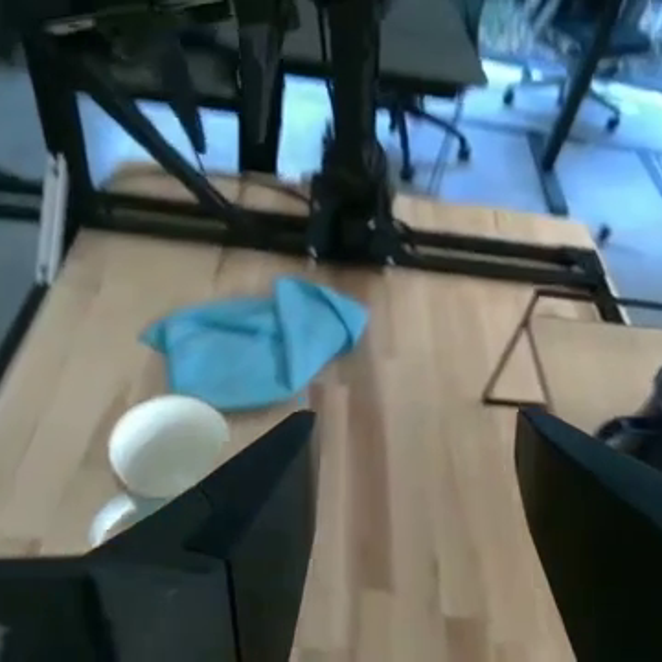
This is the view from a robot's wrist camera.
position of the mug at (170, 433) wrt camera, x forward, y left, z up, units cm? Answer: (50.7, 16.9, -8.7)
